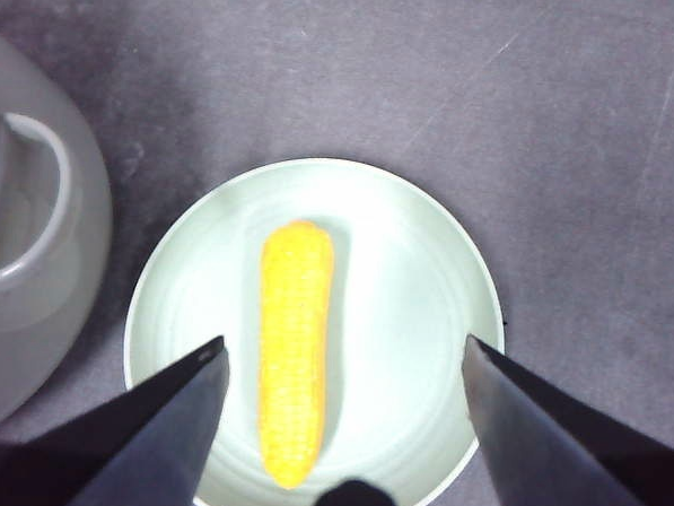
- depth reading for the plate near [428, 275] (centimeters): 29.5
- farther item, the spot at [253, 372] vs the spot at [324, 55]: spot at [324, 55]
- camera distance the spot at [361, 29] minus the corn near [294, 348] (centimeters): 9.1
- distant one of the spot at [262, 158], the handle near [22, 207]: spot at [262, 158]
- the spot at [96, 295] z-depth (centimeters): 28.2
